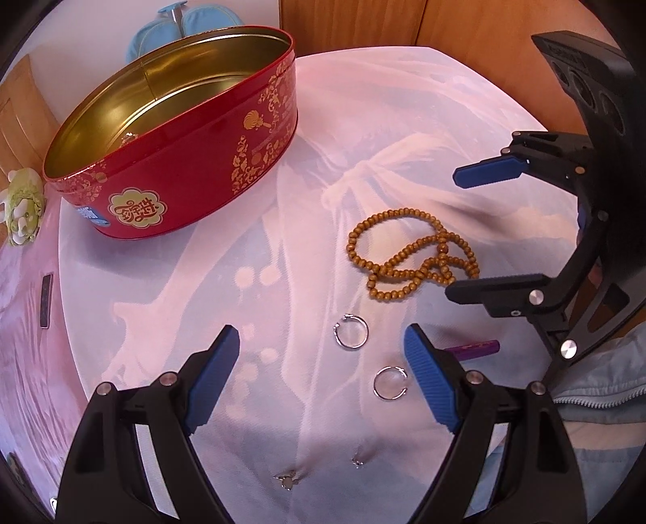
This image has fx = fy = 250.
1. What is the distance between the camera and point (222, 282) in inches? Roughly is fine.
6
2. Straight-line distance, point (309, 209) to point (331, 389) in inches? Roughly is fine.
5
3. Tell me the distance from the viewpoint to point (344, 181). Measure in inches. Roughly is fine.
7
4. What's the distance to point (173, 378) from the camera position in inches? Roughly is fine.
3
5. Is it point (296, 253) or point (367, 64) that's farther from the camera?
point (367, 64)
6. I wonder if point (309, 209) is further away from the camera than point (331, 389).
Yes
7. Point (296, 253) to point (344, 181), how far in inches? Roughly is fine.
3
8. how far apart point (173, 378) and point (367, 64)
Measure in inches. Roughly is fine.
17
